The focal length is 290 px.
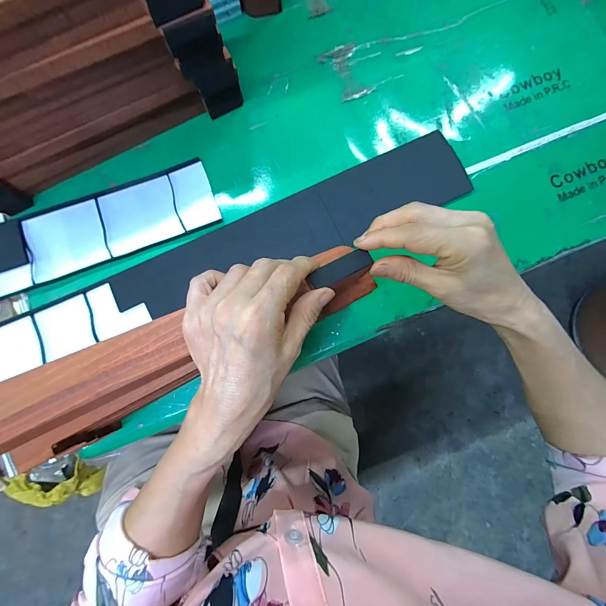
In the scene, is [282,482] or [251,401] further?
[282,482]

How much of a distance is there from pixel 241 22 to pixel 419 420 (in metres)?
1.085

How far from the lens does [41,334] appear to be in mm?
360

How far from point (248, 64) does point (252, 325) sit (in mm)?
444

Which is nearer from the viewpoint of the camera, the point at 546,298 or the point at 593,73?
the point at 593,73

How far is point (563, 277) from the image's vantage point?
3.539 ft

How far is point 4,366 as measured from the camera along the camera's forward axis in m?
0.350

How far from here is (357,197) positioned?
0.387 m

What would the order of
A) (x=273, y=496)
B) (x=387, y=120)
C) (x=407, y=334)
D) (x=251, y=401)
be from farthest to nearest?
(x=407, y=334) → (x=387, y=120) → (x=273, y=496) → (x=251, y=401)

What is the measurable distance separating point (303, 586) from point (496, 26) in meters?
0.710

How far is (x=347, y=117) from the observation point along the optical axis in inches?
16.27

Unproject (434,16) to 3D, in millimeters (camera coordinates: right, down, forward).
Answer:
(198, -431, 443)

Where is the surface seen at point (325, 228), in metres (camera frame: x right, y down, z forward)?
(0.029, -0.095, 0.376)

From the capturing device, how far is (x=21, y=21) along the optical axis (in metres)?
0.237

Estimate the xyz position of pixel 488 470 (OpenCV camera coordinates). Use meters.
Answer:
(0.619, 0.559, 0.981)

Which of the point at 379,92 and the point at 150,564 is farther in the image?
the point at 379,92

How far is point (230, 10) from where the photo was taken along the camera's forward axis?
43.0 cm

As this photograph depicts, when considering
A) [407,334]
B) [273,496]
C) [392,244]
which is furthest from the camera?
[407,334]

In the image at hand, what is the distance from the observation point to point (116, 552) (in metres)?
0.199

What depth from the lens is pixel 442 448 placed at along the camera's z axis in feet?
3.291

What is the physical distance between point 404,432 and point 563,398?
849 mm

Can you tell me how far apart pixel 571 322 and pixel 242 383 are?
52.87 inches

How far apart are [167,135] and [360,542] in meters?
0.503
